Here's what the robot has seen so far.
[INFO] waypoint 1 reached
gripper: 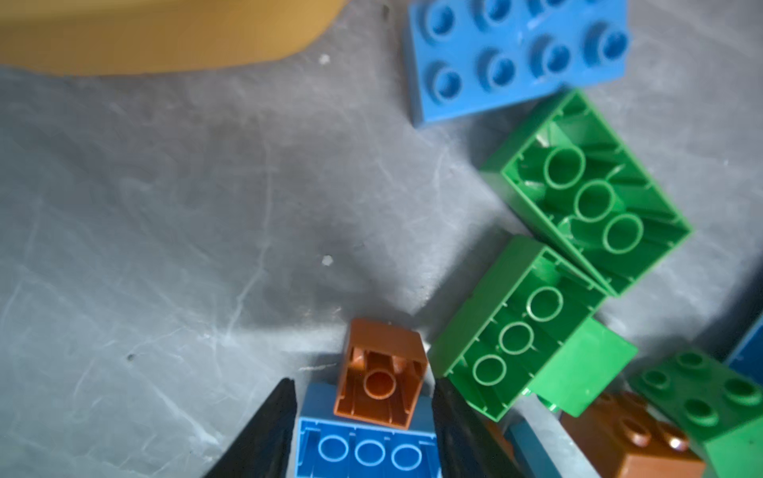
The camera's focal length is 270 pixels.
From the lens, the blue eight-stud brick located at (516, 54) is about 3.2 inches away.
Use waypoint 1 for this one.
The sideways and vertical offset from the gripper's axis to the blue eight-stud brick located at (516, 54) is 1.8 inches to the right and 3.9 inches up.
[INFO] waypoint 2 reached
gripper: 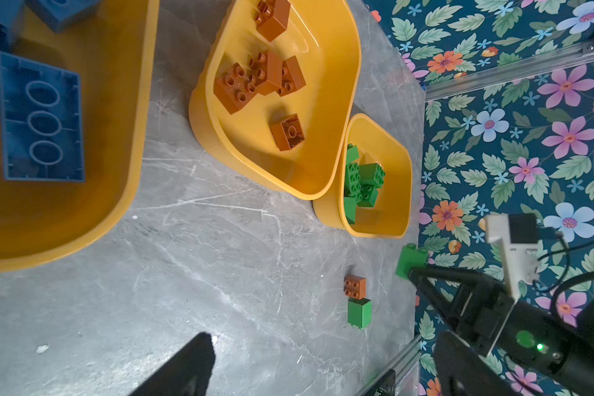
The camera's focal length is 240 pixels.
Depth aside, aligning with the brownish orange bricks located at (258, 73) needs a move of 2.8 inches to the left and 3.7 inches up.
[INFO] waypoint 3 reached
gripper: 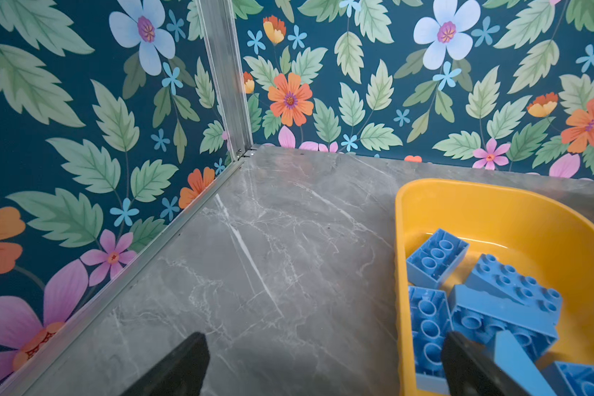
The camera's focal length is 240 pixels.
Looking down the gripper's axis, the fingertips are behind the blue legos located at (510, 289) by 3.4 inches.
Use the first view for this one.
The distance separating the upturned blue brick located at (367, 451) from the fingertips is 1.7 inches.
